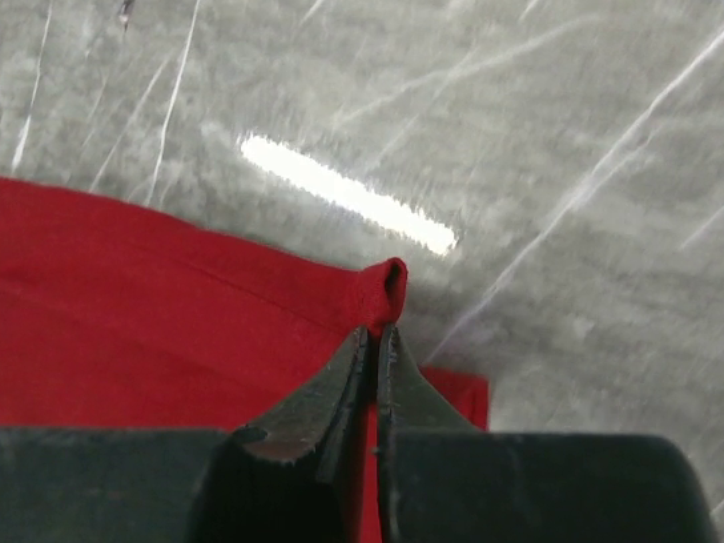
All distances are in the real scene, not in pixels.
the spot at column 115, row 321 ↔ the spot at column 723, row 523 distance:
0.283 meters
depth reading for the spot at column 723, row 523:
0.181 meters
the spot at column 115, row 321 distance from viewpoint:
0.275 meters
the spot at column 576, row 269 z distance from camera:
0.201 meters
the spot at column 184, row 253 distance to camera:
0.257 meters
